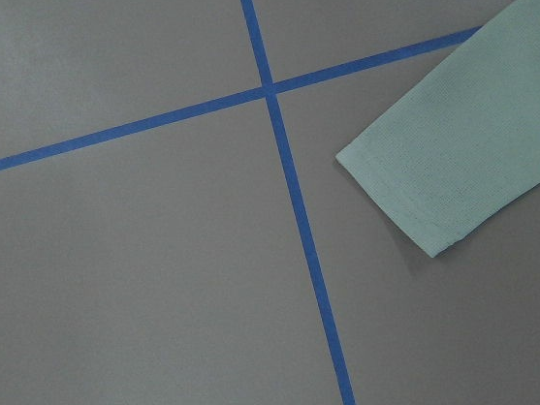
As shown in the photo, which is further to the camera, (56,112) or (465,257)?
(56,112)

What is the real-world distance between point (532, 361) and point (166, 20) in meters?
0.428

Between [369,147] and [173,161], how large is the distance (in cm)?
17.2

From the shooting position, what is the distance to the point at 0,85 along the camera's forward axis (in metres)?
0.422

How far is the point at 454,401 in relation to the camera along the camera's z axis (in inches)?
14.48

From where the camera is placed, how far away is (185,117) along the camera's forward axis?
401mm

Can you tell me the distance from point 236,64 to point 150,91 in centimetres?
8.0

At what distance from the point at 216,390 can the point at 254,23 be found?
0.322 meters

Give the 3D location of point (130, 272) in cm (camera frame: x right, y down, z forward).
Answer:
(-12.3, 6.2, 40.4)

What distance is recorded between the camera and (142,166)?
15.94 inches

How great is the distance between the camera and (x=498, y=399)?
1.193 feet

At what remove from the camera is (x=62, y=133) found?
1.359 feet

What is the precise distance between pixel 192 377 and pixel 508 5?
41.9 centimetres

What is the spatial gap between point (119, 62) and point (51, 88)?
0.221ft

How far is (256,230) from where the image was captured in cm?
39.2

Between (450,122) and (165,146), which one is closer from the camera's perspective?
(450,122)

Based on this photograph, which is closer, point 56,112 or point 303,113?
point 303,113

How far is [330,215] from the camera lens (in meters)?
0.384

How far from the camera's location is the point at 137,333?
0.402 meters

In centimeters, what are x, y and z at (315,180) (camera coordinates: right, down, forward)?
(3.9, -1.9, 38.6)

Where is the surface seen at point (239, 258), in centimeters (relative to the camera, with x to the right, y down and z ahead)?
(-2.6, 4.8, 39.3)
